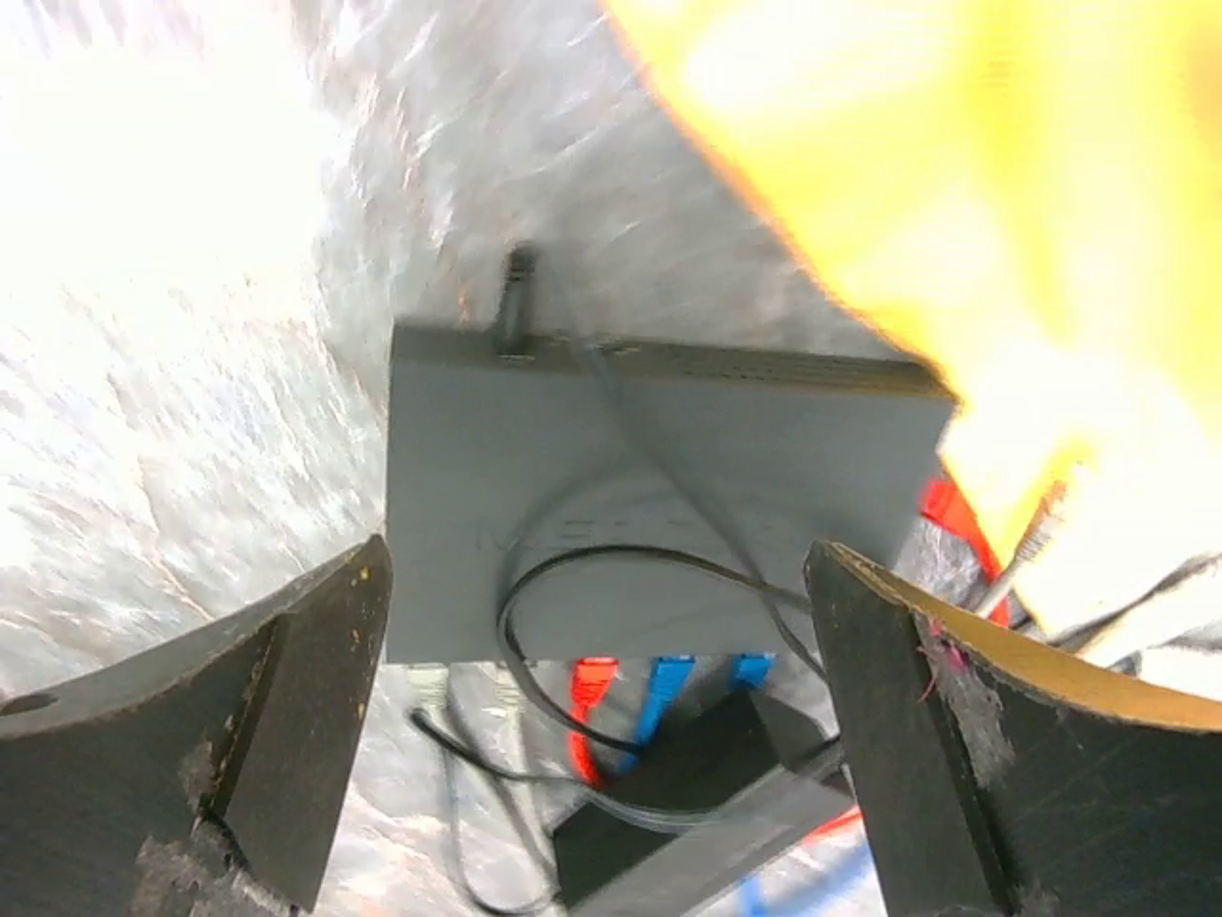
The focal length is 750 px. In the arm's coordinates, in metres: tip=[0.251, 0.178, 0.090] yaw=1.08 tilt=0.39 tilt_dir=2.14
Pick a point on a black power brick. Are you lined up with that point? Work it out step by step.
Black power brick: at (709, 812)
Going straight down, the gripper lands at: (558, 441)
Error right in the picture: about 0.045 m
Error up in the picture: about -0.141 m
Picture right, in the arm's axes = (cos(yaw), sin(yaw)) = (cos(1.08), sin(1.08)) = (0.471, 0.882)
Picture up, in the arm's axes = (-sin(yaw), cos(yaw)) = (-0.882, 0.471)
Move = error right * picture right + error up * picture up = 0.045 * (0.471, 0.882) + (-0.141) * (-0.882, 0.471) = (0.146, -0.027) m
Target = tip + move = (0.251, 0.178) + (0.146, -0.027) = (0.397, 0.151) m
Distance to move = sqrt(0.146^2 + (-0.027)^2) = 0.148 m
Lined up (within 0.02 m)? 0.148 >= 0.02, so no
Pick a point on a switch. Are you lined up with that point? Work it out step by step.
Switch: at (648, 501)
Going straight down, the gripper lands at: (558, 441)
Error right in the picture: about 0.025 m
Error up in the picture: about -0.023 m
Picture right, in the arm's axes = (cos(yaw), sin(yaw)) = (cos(1.08), sin(1.08)) = (0.471, 0.882)
Picture up, in the arm's axes = (-sin(yaw), cos(yaw)) = (-0.882, 0.471)
Move = error right * picture right + error up * picture up = 0.025 * (0.471, 0.882) + (-0.023) * (-0.882, 0.471) = (0.032, 0.011) m
Target = tip + move = (0.251, 0.178) + (0.032, 0.011) = (0.283, 0.189) m
Distance to move = sqrt(0.032^2 + 0.011^2) = 0.034 m
Lined up (within 0.02 m)? 0.034 >= 0.02, so no
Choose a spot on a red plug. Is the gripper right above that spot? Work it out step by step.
Red plug: at (596, 682)
Going straight down, the gripper lands at: (558, 441)
Error right in the picture: about 0.013 m
Error up in the picture: about -0.107 m
Picture right, in the arm's axes = (cos(yaw), sin(yaw)) = (cos(1.08), sin(1.08)) = (0.471, 0.882)
Picture up, in the arm's axes = (-sin(yaw), cos(yaw)) = (-0.882, 0.471)
Move = error right * picture right + error up * picture up = 0.013 * (0.471, 0.882) + (-0.107) * (-0.882, 0.471) = (0.100, -0.039) m
Target = tip + move = (0.251, 0.178) + (0.100, -0.039) = (0.351, 0.139) m
Distance to move = sqrt(0.100^2 + (-0.039)^2) = 0.107 m
Lined up (within 0.02 m)? 0.107 >= 0.02, so no
